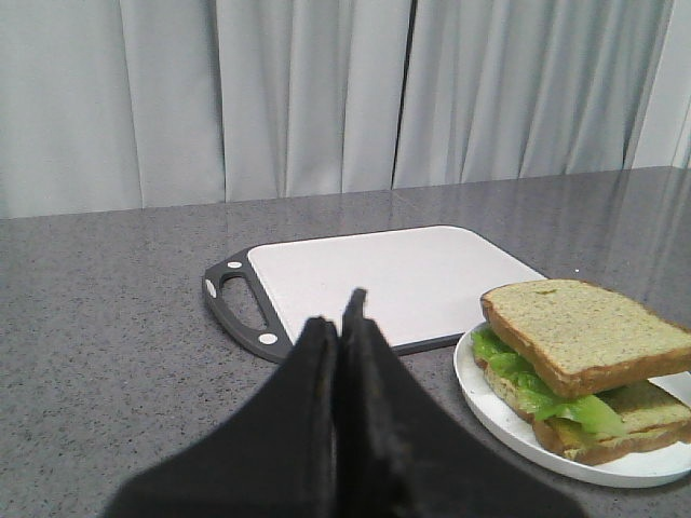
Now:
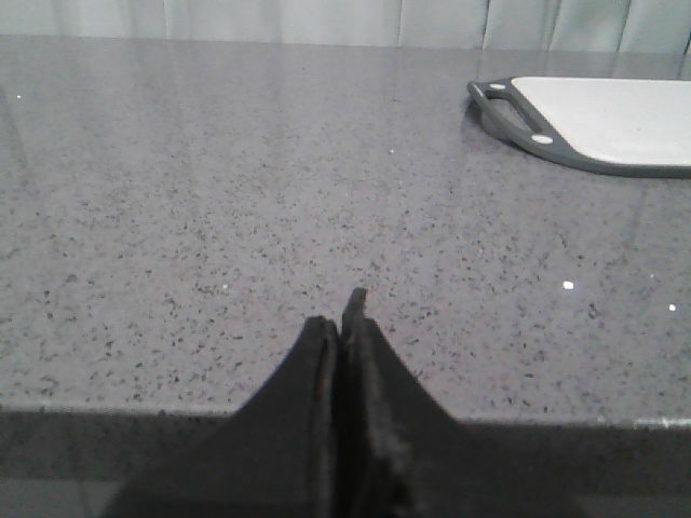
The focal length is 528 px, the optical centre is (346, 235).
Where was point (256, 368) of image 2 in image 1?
out of view
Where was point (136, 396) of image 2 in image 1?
out of view
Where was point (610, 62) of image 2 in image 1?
[336, 209]
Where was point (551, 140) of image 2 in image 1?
[274, 338]
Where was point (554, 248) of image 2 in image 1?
hidden
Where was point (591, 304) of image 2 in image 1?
out of view
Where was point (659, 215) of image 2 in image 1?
hidden
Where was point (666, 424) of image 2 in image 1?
out of view
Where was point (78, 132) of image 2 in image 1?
out of view
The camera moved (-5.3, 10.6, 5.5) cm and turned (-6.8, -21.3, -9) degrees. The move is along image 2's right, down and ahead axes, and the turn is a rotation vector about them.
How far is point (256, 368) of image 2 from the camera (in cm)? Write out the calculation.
In image 1: out of view, so can't triangulate
Depth ≈ 19.6 cm
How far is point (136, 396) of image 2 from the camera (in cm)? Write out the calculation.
In image 1: out of view, so can't triangulate
Depth ≈ 18.3 cm
